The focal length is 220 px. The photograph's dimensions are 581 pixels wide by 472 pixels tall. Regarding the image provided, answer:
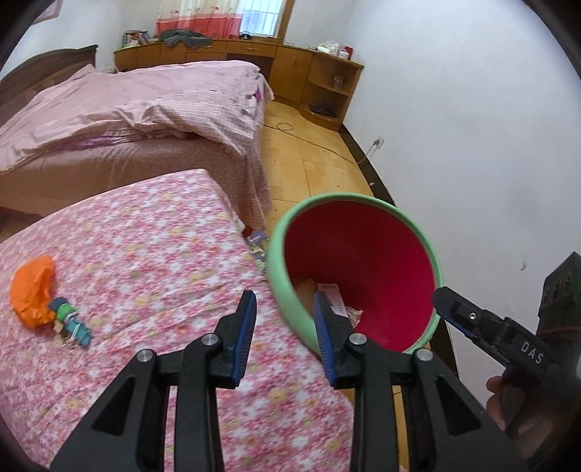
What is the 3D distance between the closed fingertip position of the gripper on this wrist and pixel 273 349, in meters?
0.077

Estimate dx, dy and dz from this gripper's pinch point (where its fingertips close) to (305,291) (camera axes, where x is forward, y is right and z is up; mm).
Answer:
(316, 36, -70)

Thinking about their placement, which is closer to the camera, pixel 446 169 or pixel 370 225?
pixel 370 225

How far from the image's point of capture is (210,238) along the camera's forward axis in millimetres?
241

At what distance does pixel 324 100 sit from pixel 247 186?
6.918 ft

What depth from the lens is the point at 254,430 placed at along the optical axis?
0.418 ft

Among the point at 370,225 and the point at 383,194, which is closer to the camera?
the point at 370,225

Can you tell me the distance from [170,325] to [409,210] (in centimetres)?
125.9

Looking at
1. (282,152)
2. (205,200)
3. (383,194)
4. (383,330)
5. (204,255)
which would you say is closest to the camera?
(204,255)

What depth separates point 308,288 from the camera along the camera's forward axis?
452mm

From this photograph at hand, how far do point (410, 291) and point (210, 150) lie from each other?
23.99 inches

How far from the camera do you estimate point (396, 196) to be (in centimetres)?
123.6

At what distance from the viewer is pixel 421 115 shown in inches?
38.19

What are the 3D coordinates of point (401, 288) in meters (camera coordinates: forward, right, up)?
(0.332, 0.190, -0.080)

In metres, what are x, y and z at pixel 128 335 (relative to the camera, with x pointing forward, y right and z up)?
(0.151, -0.144, -0.086)

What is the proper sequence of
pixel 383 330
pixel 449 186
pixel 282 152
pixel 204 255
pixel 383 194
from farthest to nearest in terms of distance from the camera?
pixel 282 152, pixel 383 194, pixel 449 186, pixel 383 330, pixel 204 255

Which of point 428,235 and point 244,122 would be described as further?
point 428,235

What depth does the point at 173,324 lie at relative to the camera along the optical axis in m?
0.169

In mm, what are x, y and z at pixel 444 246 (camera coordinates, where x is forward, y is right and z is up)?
(852, 728, -30)

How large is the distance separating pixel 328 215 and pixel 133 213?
0.275 m

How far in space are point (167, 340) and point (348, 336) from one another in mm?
160

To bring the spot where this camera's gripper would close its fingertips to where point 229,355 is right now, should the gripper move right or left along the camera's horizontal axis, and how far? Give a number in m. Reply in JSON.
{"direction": "left", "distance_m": 0.021}

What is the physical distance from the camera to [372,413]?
44 mm

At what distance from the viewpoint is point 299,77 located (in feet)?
6.901

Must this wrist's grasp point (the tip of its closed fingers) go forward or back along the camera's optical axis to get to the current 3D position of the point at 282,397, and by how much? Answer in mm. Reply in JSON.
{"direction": "forward", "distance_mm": 21}

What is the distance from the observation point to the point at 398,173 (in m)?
1.215

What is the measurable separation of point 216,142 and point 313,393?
0.632 meters
